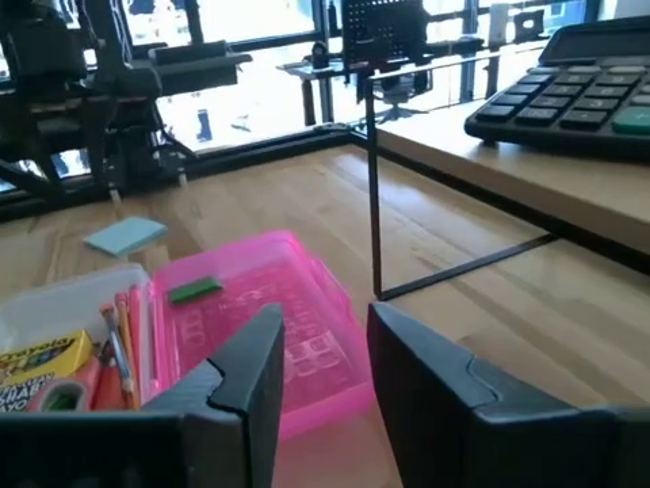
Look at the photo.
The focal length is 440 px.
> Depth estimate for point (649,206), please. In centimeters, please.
17.1 cm
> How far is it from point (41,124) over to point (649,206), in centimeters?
42.5 cm
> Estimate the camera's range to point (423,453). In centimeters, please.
7.6 cm
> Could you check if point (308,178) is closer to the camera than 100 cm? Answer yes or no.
yes
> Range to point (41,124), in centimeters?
36.3 cm
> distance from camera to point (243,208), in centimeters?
58.8 cm
